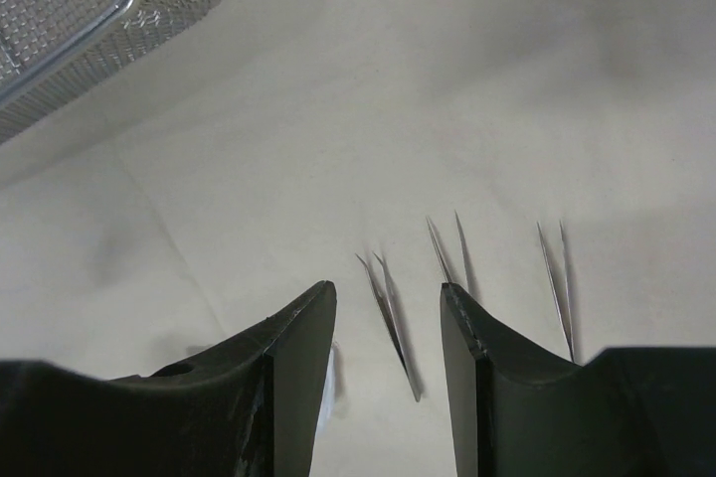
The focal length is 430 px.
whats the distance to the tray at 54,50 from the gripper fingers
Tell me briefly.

Right now, the tray at 54,50 is 18.8 centimetres from the gripper tips.

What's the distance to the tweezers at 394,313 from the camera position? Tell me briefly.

Along the camera's viewing axis, the tweezers at 394,313 is 28.4 centimetres out.

